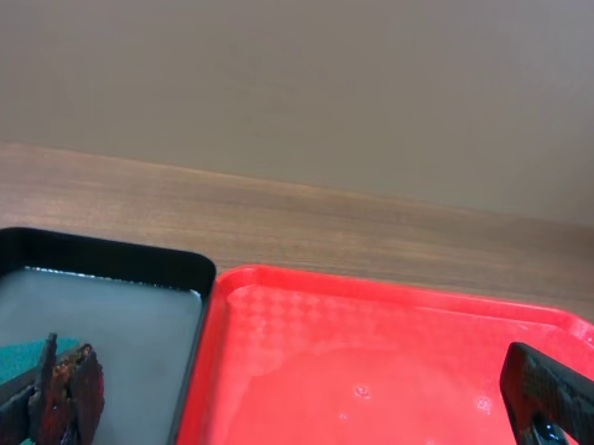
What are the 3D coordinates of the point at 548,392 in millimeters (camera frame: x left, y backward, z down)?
(-49, -77, 33)

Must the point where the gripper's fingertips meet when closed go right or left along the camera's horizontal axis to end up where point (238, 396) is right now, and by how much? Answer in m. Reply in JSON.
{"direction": "left", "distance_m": 0.041}

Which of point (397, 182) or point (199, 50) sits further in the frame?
point (397, 182)

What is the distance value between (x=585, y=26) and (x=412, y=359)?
53.8 centimetres

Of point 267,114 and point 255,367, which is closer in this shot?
point 255,367

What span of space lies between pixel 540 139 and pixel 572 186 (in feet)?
0.42

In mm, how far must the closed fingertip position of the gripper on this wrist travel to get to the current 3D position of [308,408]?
208

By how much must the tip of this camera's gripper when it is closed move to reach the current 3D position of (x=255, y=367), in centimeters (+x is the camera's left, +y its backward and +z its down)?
(3.2, -20.6, 7.5)

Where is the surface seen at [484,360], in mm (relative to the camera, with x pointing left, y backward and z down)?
(-168, -356, 124)

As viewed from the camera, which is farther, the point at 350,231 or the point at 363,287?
the point at 350,231

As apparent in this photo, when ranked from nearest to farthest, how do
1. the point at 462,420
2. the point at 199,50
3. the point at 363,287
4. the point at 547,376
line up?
the point at 547,376
the point at 462,420
the point at 363,287
the point at 199,50

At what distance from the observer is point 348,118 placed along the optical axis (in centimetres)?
58.2

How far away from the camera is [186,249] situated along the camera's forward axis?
41.7cm

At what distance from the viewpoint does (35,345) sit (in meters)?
0.25

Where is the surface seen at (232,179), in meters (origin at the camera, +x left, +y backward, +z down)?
(0.094, -0.583, -0.062)

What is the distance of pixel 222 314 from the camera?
1.119 feet

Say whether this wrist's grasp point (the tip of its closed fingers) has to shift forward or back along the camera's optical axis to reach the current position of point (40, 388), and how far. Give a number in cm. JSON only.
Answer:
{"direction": "back", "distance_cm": 2.1}

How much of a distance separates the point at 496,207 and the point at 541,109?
173 millimetres

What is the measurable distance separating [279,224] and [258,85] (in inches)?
7.68

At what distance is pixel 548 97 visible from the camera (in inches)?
23.56

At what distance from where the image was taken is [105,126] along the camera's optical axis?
55.0 centimetres

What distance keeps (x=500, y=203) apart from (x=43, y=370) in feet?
2.42

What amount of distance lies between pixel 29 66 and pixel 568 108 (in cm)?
76.5

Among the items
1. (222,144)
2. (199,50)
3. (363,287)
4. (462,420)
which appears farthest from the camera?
(222,144)

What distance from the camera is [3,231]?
32.2 cm

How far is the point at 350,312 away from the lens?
1.242 ft

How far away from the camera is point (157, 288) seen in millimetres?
352
